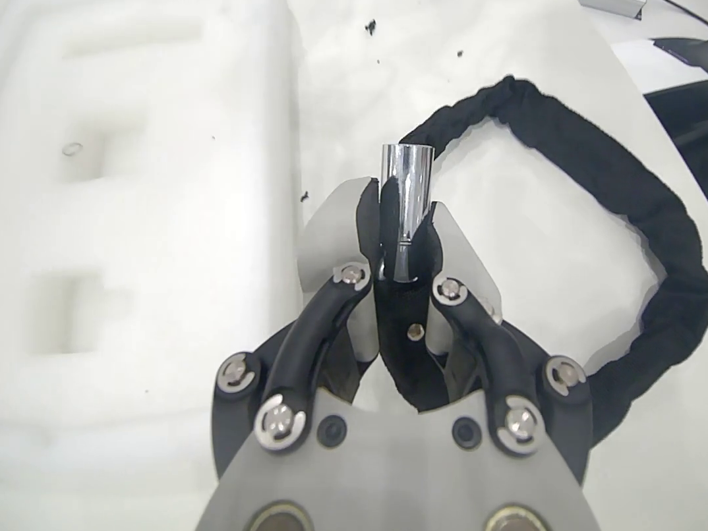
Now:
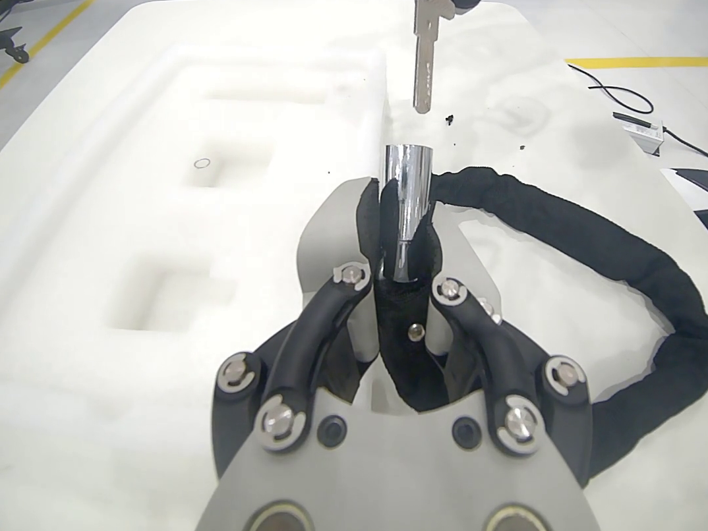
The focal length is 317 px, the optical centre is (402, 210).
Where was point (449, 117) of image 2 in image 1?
[371, 24]
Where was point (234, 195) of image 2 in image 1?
[113, 185]
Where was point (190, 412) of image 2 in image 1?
[117, 429]
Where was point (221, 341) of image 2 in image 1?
[130, 356]
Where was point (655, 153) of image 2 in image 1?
[637, 16]
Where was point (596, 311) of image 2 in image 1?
[533, 246]
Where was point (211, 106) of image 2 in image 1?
[71, 68]
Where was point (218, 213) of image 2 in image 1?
[100, 211]
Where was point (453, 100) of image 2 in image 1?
out of view
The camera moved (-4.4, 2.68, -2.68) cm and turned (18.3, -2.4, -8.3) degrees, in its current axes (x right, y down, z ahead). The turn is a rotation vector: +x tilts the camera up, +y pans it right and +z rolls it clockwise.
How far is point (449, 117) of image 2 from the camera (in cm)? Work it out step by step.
Same point in image 1: (371, 24)
Lens distortion: small
Without the rotation = (371, 24) rotated by (-18.3, 2.4, 8.3) degrees = (404, 141)
Disparity in x = 404 - 449 = -45 px
Pixels from centre = 404 - 402 = 2 px
Depth = (focal length * move right - pixels from centre * move ahead) / disparity = (317 * (-4.4) - 2 * (-2.68)) / (-45) = (-1394.8 - (-5.36)) / (-45) = -1389.44 / (-45) = 30.9 cm
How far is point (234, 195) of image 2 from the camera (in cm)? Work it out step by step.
Same point in image 1: (113, 185)
Lens distortion: too large to triangulate
Depth by eye: about 19.5 cm
